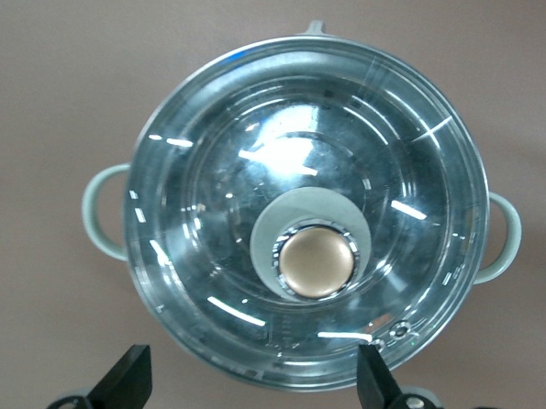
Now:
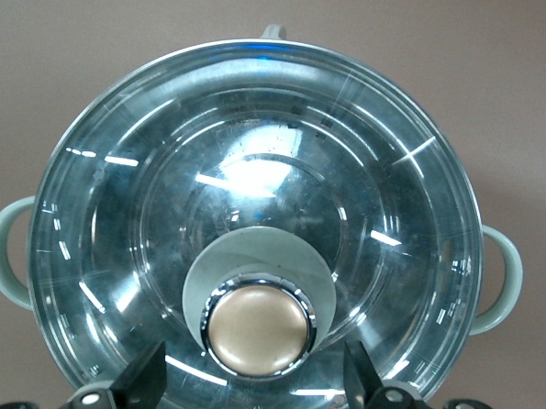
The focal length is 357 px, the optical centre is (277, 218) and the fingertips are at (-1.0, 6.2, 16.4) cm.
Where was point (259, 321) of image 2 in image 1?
[317, 255]
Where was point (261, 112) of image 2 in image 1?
[298, 96]
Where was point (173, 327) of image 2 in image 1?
[220, 280]
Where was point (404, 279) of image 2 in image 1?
[420, 238]
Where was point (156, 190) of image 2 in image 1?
[206, 166]
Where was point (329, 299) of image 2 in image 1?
[365, 245]
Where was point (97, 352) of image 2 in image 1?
[168, 293]
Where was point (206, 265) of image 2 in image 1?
[270, 217]
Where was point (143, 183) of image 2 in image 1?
[195, 161]
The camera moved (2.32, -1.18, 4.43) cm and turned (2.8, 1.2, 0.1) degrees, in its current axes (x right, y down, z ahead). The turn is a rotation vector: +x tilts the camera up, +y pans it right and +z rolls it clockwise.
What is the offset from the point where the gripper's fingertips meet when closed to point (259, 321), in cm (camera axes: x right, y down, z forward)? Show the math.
In image 1: (317, 255)
Lens distortion: small
Corrected for the turn = (317, 255) rotated by (-2.8, -1.2, -0.1) degrees = (310, 273)
Parallax in x = 310 - 259 = 51 px
Pixels from centre = 310 - 277 = 33 px
Depth = (focal length × move right - pixels from centre × move ahead) / parallax = (357 × 2.32 - 33 × 4.43) / 51 = (828.24 - 146.19) / 51 = 682.05 / 51 = 13.4 cm
Right of the camera = (x - centre x) × depth / focal length = (259 - 277) × 13.4 / 357 = -0.7 cm
Down from the camera = (y - centre y) × depth / focal length = (321 - 218) × 13.4 / 357 = 3.9 cm
From the fingertips = (right, down, depth) - fingertips = (-0.7, 3.9, 13.4) - (-1.0, 6.2, 16.4) = (0.3, -2.3, -3.0) cm
Between the fingers? no
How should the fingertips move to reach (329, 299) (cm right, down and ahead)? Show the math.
In image 1: (365, 245)
Lens distortion: small
Corrected for the turn = (365, 245) rotated by (-2.8, -1.2, -0.1) degrees = (358, 262)
Parallax in y = 262 - 299 = -37 px
Pixels from centre = 262 - 218 = 44 px
Depth = (focal length × move down - pixels from centre × move ahead) / parallax = (357 × (-1.18) - 44 × 4.43) / (-37) = (-421.26 - 194.92) / (-37) = -616.18 / (-37) = 16.7 cm
Right of the camera = (x - centre x) × depth / focal length = (329 - 277) × 16.7 / 357 = 2.4 cm
Down from the camera = (y - centre y) × depth / focal length = (299 - 218) × 16.7 / 357 = 3.8 cm
From the fingertips = (right, down, depth) - fingertips = (2.4, 3.8, 16.7) - (-1.0, 6.2, 16.4) = (3.4, -2.4, 0.3) cm
Between the fingers? no
